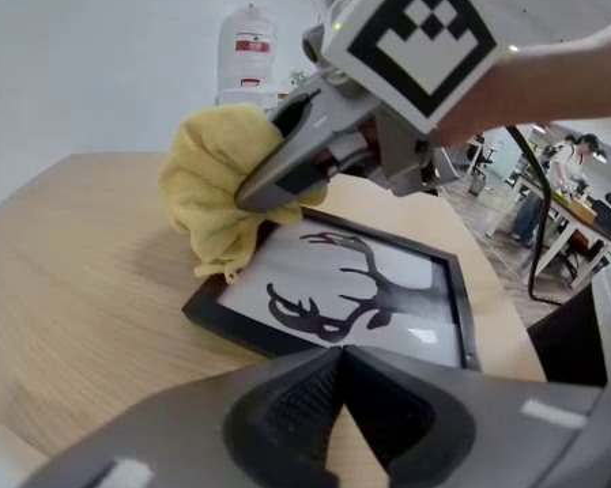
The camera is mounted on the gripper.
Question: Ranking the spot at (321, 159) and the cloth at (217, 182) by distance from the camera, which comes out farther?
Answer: cloth at (217, 182)

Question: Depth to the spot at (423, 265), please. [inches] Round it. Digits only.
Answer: 7

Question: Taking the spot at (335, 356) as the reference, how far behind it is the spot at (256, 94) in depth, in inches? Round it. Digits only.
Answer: 34

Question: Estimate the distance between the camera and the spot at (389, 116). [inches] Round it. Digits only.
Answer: 3

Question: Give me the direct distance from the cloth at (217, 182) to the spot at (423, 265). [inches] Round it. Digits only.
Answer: 8

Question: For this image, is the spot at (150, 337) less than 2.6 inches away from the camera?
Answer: no

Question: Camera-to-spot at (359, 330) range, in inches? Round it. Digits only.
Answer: 5

